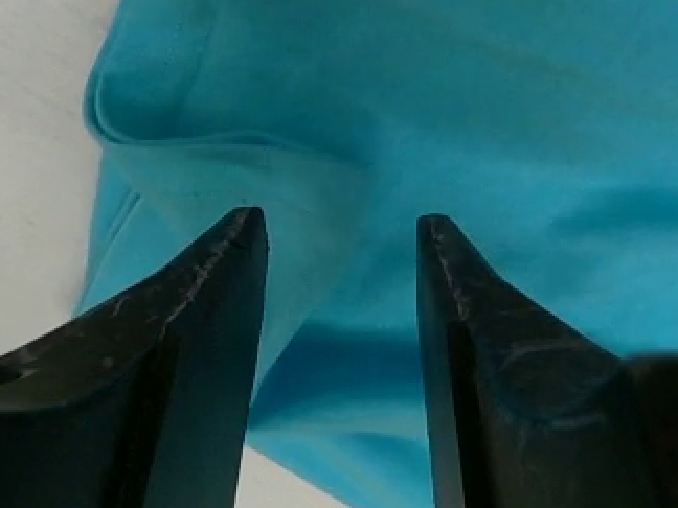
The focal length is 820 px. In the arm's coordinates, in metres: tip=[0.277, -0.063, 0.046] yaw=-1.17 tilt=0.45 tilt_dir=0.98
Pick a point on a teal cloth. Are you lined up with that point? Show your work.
Teal cloth: pixel (363, 42)
Spot straight below the gripper: (379, 151)
Offset right in the picture ≈ -0.004 m
Offset up in the picture ≈ 0.024 m
Picture right, in the arm's axes = (cos(yaw), sin(yaw)) = (cos(-1.17), sin(-1.17)) = (0.390, -0.921)
Picture up, in the arm's axes = (-sin(yaw), cos(yaw)) = (0.921, 0.390)
Move = offset right × picture right + offset up × picture up = -0.004 × (0.390, -0.921) + 0.024 × (0.921, 0.390) = (0.021, 0.013) m
Goal = tip + move = (0.277, -0.063) + (0.021, 0.013) = (0.298, -0.050) m
Length of the move = √(0.021² + 0.013²) = 0.025 m
Lined up (within 0.02 m)? 0.025 ≥ 0.02, so no
